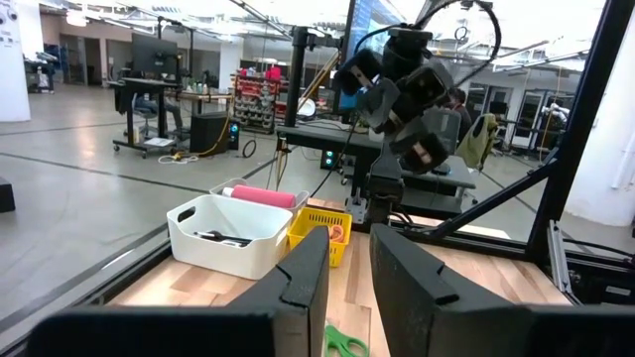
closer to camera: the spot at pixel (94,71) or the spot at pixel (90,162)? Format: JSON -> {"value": "spot at pixel (90,162)"}
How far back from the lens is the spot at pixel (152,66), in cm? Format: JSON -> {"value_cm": 378}
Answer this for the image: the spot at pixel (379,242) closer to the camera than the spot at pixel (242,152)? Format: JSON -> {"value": true}
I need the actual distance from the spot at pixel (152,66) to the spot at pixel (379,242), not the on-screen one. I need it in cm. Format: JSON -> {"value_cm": 443}
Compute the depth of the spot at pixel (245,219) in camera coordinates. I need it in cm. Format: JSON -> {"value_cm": 65}
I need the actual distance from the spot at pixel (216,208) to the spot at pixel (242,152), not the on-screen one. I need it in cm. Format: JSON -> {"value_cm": 418}
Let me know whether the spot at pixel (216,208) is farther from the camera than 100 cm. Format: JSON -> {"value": false}
